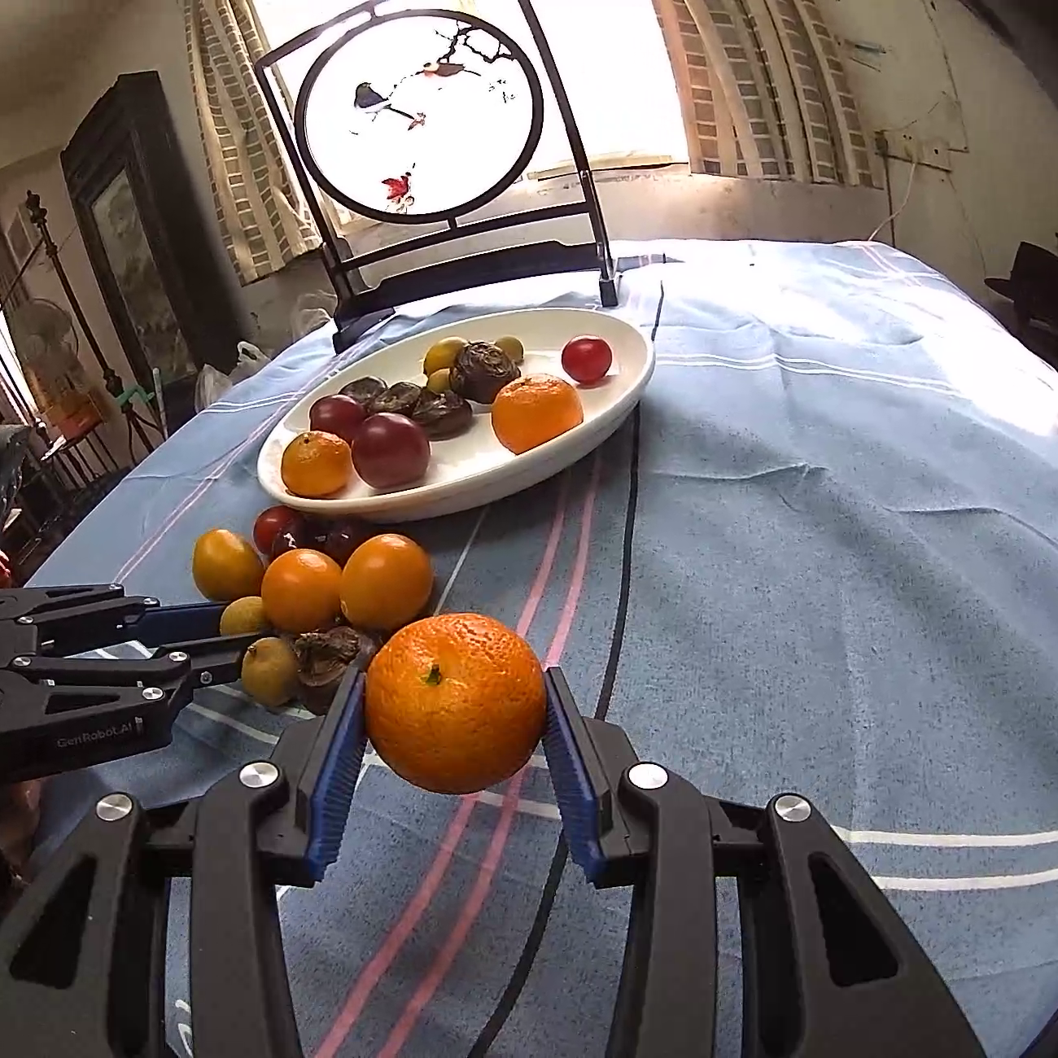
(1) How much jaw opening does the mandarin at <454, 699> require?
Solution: 4.1 cm
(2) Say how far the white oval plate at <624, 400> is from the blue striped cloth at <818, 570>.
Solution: 11.5 cm
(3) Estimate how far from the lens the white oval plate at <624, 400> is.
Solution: 21.5 cm
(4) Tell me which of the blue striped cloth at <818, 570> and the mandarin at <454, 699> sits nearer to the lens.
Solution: the mandarin
